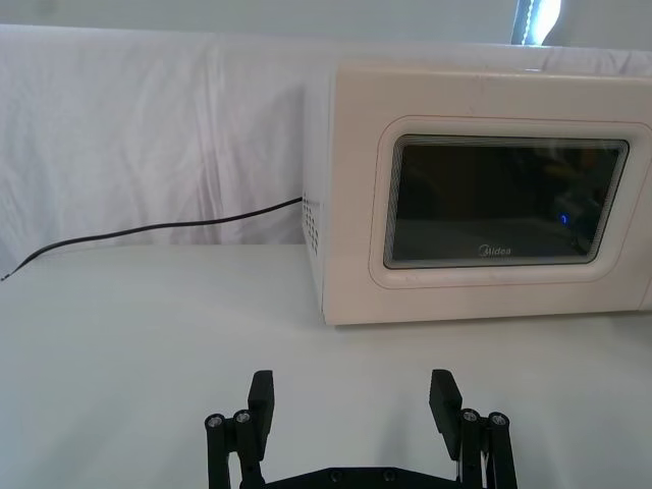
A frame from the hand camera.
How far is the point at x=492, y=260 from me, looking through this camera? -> 39.8 centimetres
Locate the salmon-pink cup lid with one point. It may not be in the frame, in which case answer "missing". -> missing
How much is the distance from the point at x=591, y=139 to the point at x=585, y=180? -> 4.0 centimetres
